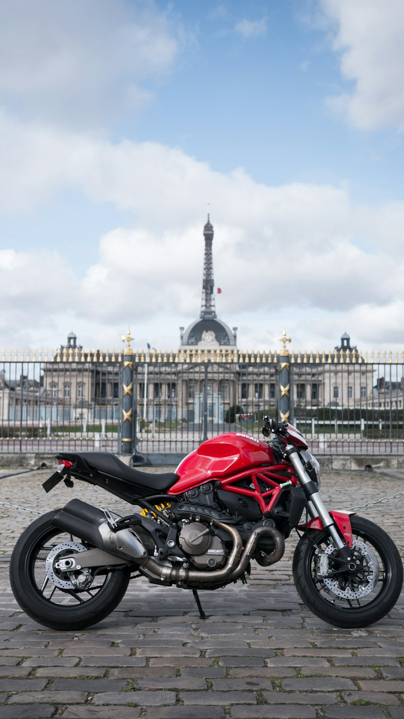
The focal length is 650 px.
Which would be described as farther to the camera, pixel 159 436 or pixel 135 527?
pixel 159 436

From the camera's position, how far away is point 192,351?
17203 millimetres

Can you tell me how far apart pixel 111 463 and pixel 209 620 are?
3.89 ft

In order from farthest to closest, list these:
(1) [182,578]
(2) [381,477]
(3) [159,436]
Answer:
(3) [159,436] → (2) [381,477] → (1) [182,578]

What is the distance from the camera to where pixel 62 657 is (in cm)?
338

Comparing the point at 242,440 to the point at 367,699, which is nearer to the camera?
the point at 367,699

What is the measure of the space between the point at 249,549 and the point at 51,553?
1.15 meters

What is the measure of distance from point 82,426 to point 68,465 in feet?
42.2

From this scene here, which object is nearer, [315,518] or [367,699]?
[367,699]

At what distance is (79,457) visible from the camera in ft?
12.7

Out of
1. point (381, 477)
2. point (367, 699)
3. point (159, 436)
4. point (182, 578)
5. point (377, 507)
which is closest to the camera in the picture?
point (367, 699)

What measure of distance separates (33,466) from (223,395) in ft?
16.7

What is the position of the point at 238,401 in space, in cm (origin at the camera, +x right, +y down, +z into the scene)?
(117, 135, 2111)

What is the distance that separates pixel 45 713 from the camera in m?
2.71

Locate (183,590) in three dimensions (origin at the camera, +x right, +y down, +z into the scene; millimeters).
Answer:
(-139, 1752, 4965)

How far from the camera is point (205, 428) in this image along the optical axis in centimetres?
1550

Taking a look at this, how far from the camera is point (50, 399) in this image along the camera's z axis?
16594mm

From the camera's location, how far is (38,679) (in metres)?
3.08

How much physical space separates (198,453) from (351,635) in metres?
1.37

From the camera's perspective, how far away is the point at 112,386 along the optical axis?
16.7 m

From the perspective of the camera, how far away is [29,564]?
378 centimetres

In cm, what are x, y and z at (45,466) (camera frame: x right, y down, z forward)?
(-381, 260, 1590)

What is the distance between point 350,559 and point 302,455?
26.1 inches
